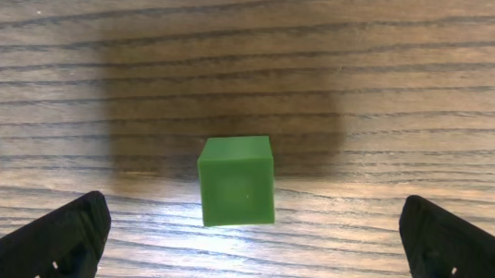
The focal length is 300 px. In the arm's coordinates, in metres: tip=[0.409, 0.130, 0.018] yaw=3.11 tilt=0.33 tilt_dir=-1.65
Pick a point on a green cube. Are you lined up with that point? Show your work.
Green cube: pixel (235, 179)
Where the gripper would land: (253, 200)
Error right in the image ≈ -0.006 m
Error up in the image ≈ 0.008 m
Image right, in the arm's axes = (cos(yaw), sin(yaw)) = (cos(3.11), sin(3.11)) = (-1.000, 0.032)
Image up, in the arm's axes = (-sin(yaw), cos(yaw)) = (-0.032, -1.000)
Move = error right × image right + error up × image up = -0.006 × (-1.000, 0.032) + 0.008 × (-0.032, -1.000) = (0.006, -0.008) m
New position = tip + move = (0.409, 0.130) + (0.006, -0.008) = (0.415, 0.122) m
Distance to move = √(0.006² + (-0.008)²) = 0.010 m
Lined up (within 0.02 m)? 0.010 < 0.02, so yes
